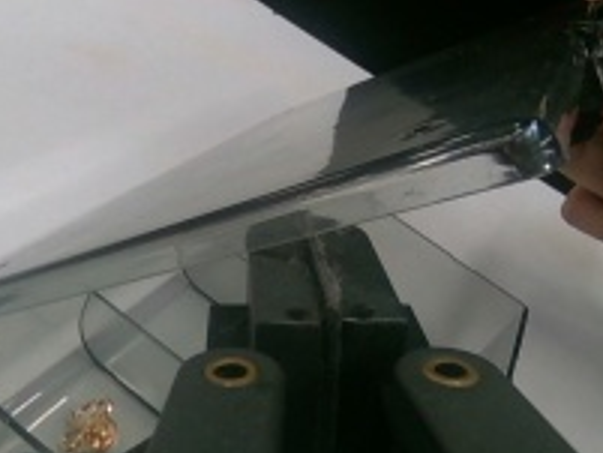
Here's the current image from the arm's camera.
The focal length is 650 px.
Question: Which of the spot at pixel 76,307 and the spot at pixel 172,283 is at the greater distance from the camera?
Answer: the spot at pixel 172,283

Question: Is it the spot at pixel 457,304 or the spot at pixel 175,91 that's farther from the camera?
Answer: the spot at pixel 175,91

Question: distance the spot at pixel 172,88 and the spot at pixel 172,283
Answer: 16.9 cm

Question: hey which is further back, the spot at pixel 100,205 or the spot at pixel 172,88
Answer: the spot at pixel 172,88

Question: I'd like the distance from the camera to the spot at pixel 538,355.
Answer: 33.3 cm

